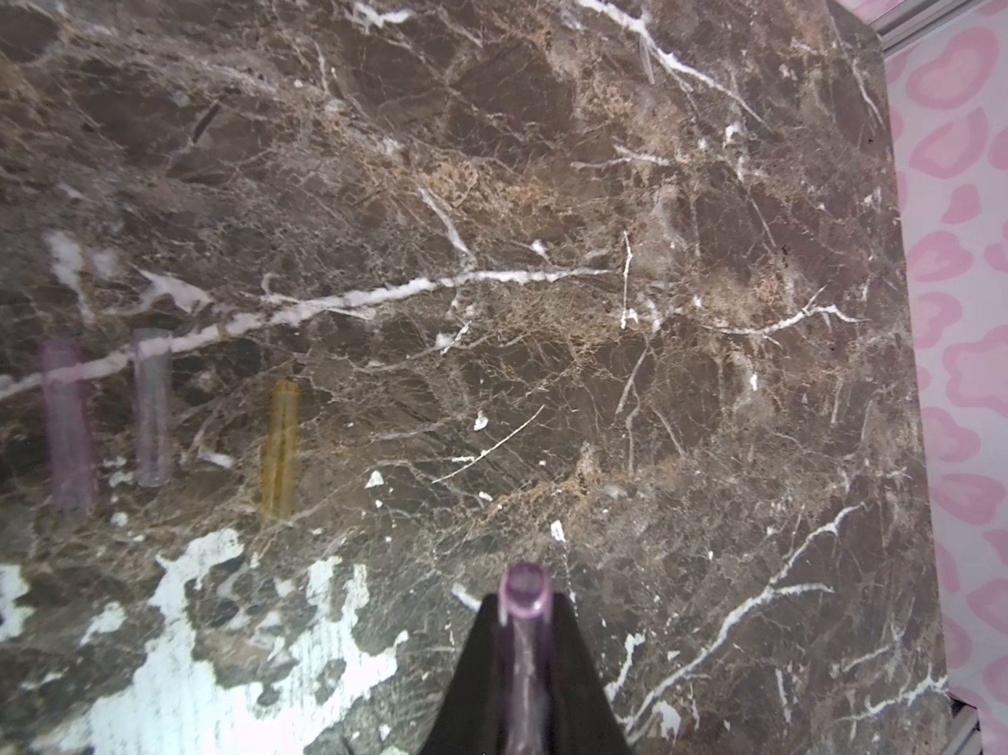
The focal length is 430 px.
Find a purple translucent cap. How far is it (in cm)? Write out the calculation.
Location: (526, 595)
Opposite edges: (498, 591), (551, 591)
Apparent span = 551 - 498 = 53 px
Actual span ≈ 1.1 cm
Depth = focal length * actual span / apparent span = 430 * 1.1 / 53 = 8.9 cm
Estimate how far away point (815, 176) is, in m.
0.376
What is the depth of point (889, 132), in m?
0.463
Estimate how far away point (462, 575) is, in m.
0.191
